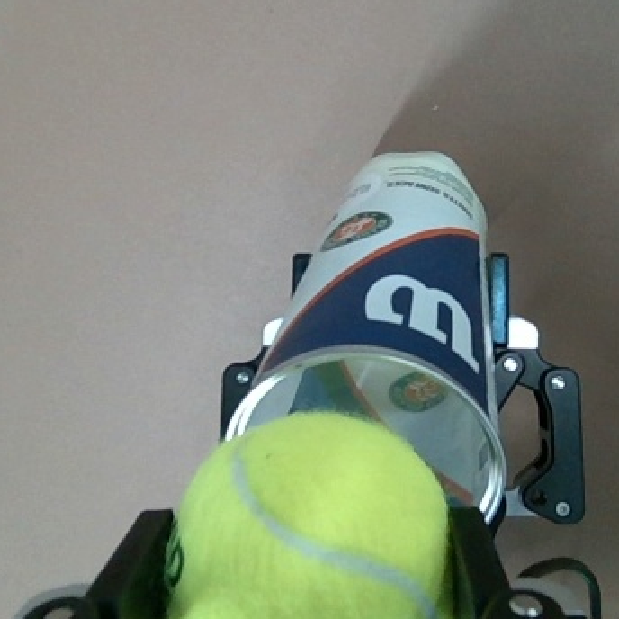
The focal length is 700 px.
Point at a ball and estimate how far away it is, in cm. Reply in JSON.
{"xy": [310, 594], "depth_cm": 12.2}
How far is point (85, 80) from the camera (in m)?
0.368
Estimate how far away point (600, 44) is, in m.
0.321
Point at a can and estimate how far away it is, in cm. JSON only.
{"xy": [382, 339], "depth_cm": 17.0}
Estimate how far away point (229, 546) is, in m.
0.128
